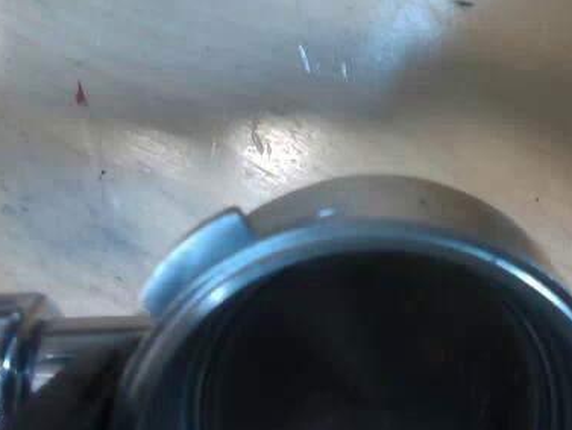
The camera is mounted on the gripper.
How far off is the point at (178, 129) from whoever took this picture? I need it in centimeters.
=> 24.6 centimeters.
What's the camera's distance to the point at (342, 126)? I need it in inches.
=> 9.2 inches.
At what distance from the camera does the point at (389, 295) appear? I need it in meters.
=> 0.122 meters.
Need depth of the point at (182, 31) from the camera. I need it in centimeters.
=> 23.8 centimeters.
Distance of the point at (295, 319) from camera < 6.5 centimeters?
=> No.
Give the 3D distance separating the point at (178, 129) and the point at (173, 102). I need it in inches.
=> 0.3 inches.
